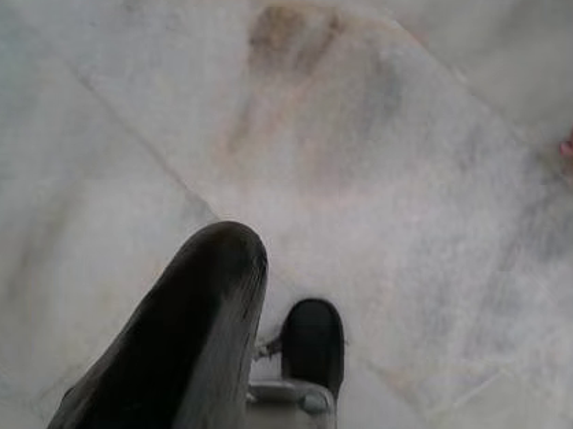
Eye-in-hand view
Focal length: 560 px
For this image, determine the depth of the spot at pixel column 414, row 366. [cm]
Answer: About 62.8 cm.
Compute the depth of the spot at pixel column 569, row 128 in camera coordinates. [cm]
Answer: About 63.8 cm.
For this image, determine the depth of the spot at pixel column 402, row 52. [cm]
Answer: About 66.9 cm.
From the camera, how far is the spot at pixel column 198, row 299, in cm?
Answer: About 7.4 cm.
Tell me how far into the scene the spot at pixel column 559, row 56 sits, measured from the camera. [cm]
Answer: About 64.9 cm.
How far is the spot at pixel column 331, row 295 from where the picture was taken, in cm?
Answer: About 64.7 cm.
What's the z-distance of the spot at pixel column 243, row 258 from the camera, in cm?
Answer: About 9.0 cm.
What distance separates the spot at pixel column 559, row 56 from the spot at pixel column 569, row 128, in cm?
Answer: About 8.8 cm.
